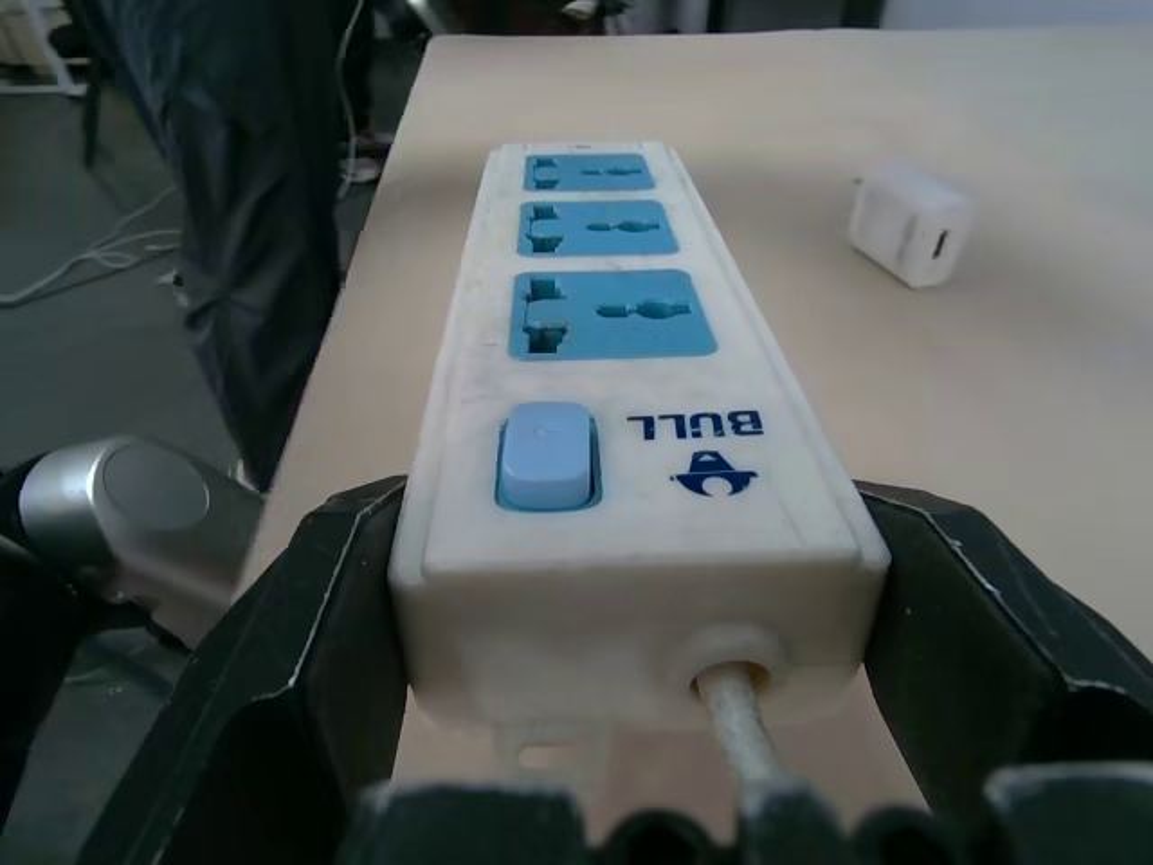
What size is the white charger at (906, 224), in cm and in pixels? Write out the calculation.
Real size ≈ 4.9 cm
Endpoints: (857, 197), (961, 254)
Size in pixels = √((961 − 857)² + (254 − 197)²) = 119 px
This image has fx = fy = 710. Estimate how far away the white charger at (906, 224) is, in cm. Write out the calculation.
Distance from the camera = focal length × real size ÷ size in pixels = 710 × 4.9 ÷ 119 = 29.2 cm
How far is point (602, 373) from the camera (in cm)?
10.2
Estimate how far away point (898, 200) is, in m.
0.286
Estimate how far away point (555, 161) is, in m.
0.187
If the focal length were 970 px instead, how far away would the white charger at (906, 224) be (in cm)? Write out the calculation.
Distance from the camera = focal length × real size ÷ size in pixels = 970 × 4.9 ÷ 119 = 39.9 cm
